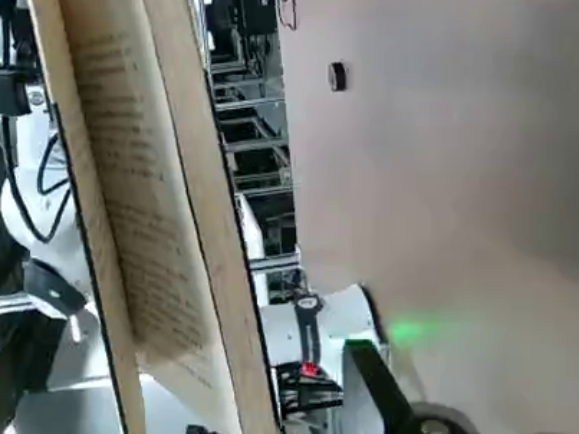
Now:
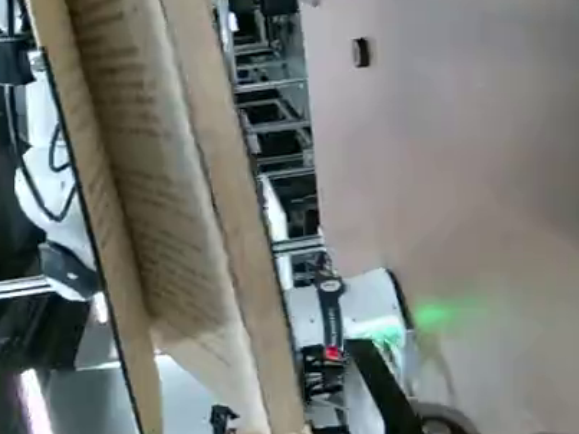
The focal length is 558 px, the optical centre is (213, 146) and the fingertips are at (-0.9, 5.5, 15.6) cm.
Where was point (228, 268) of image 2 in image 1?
[211, 296]
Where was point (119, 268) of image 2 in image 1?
[112, 295]
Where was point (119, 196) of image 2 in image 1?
[112, 228]
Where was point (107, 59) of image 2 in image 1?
[105, 105]
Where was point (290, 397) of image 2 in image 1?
[265, 417]
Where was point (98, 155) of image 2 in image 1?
[96, 194]
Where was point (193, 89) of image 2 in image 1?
[186, 138]
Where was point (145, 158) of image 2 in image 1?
[138, 195]
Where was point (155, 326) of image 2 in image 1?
[141, 349]
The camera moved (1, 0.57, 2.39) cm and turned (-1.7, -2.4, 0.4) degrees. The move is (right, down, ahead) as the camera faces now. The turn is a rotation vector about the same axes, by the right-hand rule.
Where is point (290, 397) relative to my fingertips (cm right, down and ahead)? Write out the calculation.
Match in image 1: (265, 417)
Lens distortion: small
With the camera's turn undone = (265, 417) rotated by (1.7, 2.4, -0.4) degrees = (290, 398)
Disparity in y = 398 - 397 = 1 px, too small to triangulate
Depth ≈ 21.9 cm
Right of the camera = (x - centre x) * depth / focal length = (290 - 213) * 21.9 / 558 = 3.0 cm
Down from the camera = (y - centre y) * depth / focal length = (397 - 146) * 21.9 / 558 = 9.9 cm
From the fingertips = (right, down, depth) - fingertips = (3.0, 9.9, 21.9) - (-0.9, 5.5, 15.6) = (3.9, 4.4, 6.3) cm
Is that point where the fingertips would close? no
